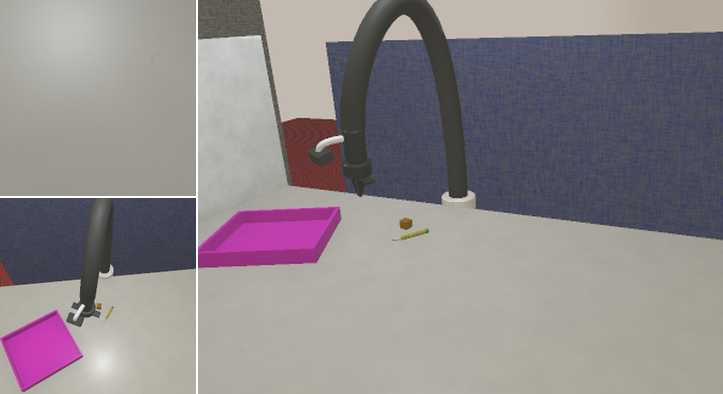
> Give the depth of the spot at (166, 99) relative to the camera. (Unit: centimetres)
20.3 centimetres
> Estimate how far from the lens the spot at (5, 150) is. (Unit: centimetres)
21.0 centimetres
> Compute the depth of the spot at (128, 154) in camera coordinates. (Unit: centimetres)
21.0 centimetres
